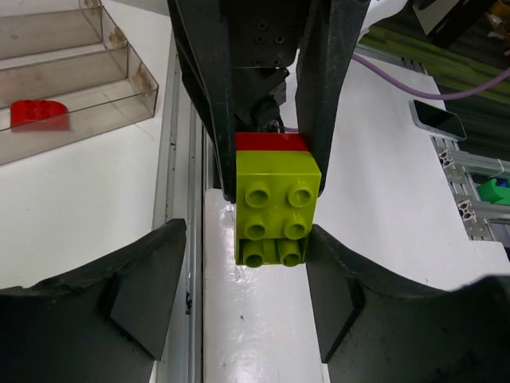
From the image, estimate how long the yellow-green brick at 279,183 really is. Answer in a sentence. Tip to tip, the yellow-green brick at 279,183 measures about 4.9 centimeters.
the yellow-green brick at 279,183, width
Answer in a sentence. Width-wise, the yellow-green brick at 279,183 comes in at 3.1 centimeters.
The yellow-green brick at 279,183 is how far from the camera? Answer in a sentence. The depth of the yellow-green brick at 279,183 is 11.8 centimeters.
